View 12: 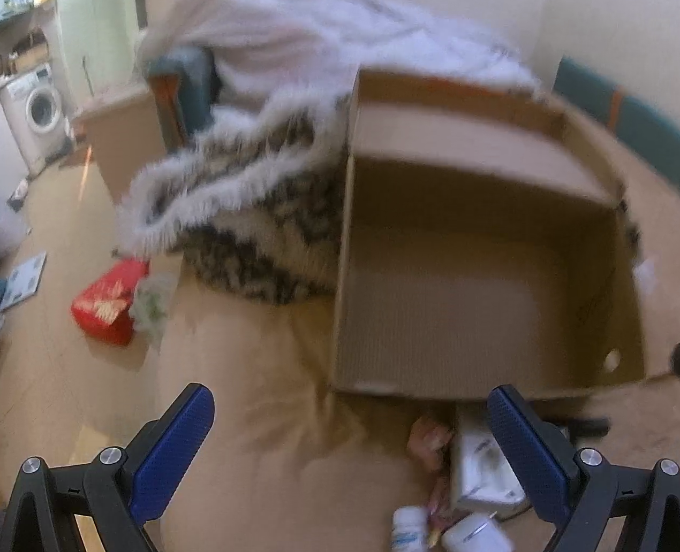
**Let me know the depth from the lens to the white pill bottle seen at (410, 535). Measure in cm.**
17.1 cm

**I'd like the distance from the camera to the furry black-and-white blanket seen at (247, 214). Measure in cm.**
31.5 cm

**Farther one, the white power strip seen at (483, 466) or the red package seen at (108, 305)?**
the red package

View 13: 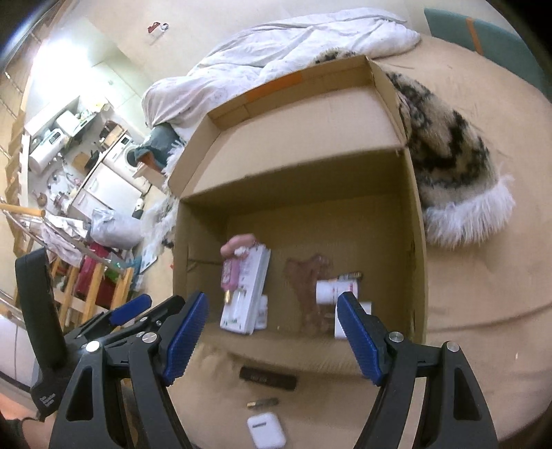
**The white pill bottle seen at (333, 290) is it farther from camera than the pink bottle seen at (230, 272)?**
no

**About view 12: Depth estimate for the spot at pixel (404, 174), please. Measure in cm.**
27.1 cm

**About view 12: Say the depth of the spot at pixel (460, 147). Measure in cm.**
28.5 cm

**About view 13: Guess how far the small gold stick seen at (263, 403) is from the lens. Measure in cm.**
21.9 cm

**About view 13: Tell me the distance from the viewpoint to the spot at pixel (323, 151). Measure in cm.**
17.9 cm

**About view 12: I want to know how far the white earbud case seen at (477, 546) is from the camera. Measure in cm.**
16.4 cm

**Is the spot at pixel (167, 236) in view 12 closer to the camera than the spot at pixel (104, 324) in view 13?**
no

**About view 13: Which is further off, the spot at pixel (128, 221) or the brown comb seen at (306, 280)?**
the spot at pixel (128, 221)

